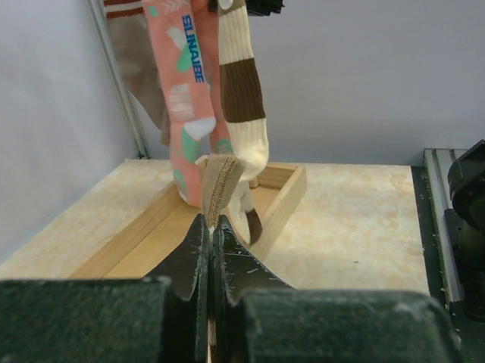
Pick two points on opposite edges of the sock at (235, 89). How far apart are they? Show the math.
True size ≈ 4.3 cm
Opposite edges: (222, 92), (260, 86)
Apparent size = √((260 − 222)² + (92 − 86)²) = 38 px
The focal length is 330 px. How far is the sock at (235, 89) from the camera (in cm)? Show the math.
Distance from the camera = focal length × true size / apparent size = 330 × 4.3 / 38 = 37.3 cm
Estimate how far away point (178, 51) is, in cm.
46.9
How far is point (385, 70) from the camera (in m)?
0.63
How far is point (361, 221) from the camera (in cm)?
53.6
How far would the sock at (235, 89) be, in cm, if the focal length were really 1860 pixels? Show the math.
Distance from the camera = focal length × true size / apparent size = 1860 × 4.3 / 38 = 210.5 cm
